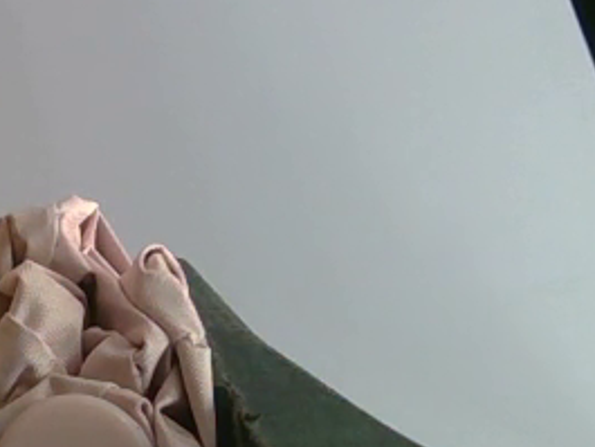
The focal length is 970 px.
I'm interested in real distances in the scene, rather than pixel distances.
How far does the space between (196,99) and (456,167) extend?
23.9 centimetres

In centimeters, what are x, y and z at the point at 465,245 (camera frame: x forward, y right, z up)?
(91.1, 14.0, -1.8)

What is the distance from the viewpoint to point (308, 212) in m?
0.876

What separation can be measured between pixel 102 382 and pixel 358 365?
791 mm

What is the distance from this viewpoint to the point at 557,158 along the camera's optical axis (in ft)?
3.094

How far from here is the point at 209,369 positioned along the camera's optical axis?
102 mm

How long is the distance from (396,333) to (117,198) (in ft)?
0.873

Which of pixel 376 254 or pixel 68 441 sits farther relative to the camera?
pixel 376 254

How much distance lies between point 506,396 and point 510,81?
10.93 inches

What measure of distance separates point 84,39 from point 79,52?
0.013 metres

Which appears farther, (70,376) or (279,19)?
(279,19)

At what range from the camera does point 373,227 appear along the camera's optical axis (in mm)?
890

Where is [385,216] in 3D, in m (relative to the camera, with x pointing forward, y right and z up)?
(0.893, 0.071, 0.007)

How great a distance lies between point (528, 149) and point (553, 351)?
0.178m

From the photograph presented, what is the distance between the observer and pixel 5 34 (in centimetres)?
81.9

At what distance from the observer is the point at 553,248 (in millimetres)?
933

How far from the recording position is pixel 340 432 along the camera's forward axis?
89mm

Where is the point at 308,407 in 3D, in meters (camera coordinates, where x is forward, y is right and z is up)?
(0.094, 0.000, -0.017)

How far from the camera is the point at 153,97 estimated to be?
2.784 feet

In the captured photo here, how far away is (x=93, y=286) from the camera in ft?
0.368

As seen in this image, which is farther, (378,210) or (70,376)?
(378,210)
